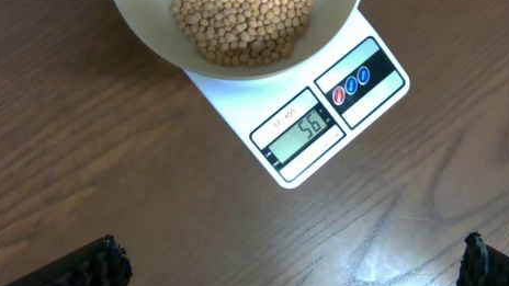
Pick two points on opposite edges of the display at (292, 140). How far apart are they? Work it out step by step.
True size ≈ 5.2 cm
Edge pixels: (275, 155), (321, 117)
Size in the image = √((321 − 275)² + (155 − 117)²) = 60 px
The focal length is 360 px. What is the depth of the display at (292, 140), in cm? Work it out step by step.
Depth = focal length × true size / size in the image = 360 × 5.2 / 60 = 31.2 cm
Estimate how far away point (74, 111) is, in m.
0.310
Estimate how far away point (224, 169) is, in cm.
31.8
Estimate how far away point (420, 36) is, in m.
0.341
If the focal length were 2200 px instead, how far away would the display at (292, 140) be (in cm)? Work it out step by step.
Depth = focal length × true size / size in the image = 2200 × 5.2 / 60 = 190.7 cm
